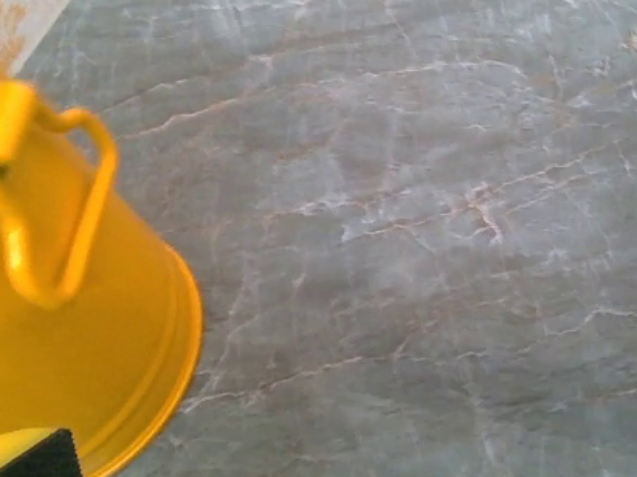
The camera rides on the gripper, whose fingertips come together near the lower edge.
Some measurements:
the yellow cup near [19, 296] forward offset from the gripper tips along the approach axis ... 31 mm
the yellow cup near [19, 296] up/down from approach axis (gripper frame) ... up 9 mm
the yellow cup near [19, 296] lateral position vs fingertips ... left 70 mm
